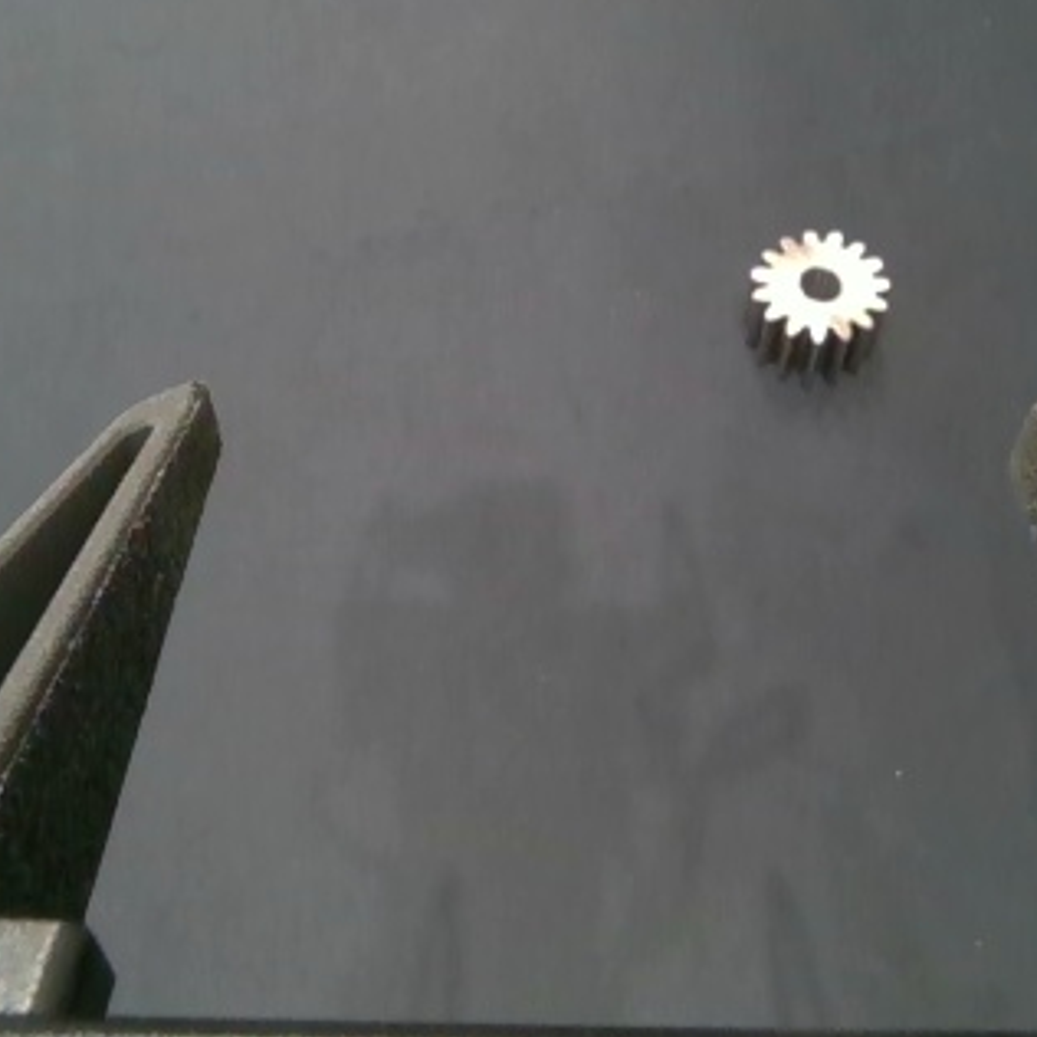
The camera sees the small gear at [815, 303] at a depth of 40.6 cm.
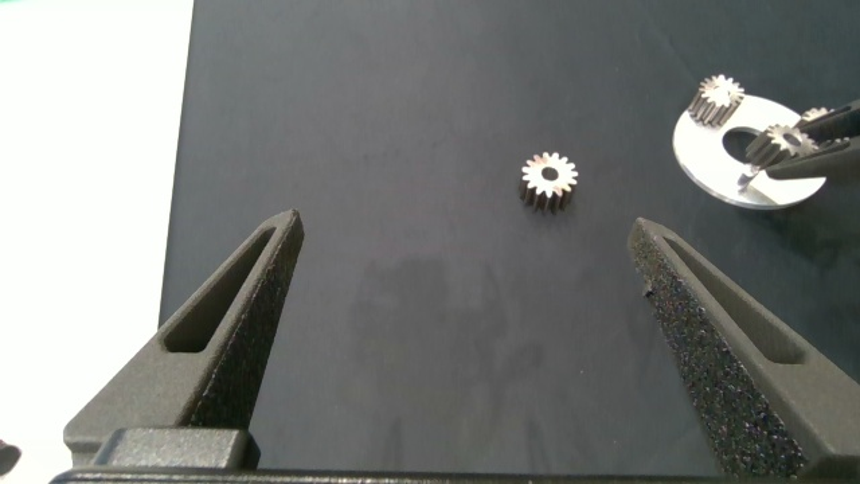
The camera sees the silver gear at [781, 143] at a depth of 34.0 cm.
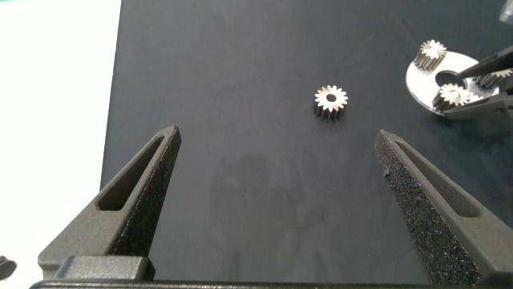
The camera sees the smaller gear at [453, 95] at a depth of 38.4 cm.
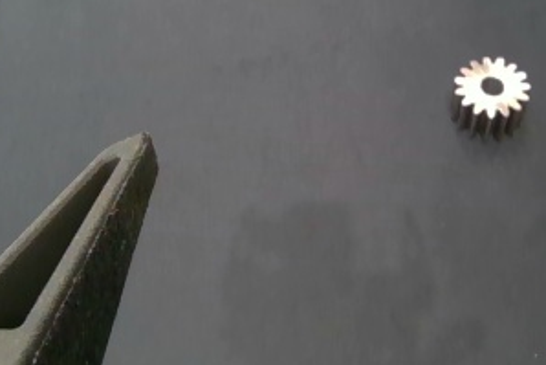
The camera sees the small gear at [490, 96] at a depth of 39.8 cm.
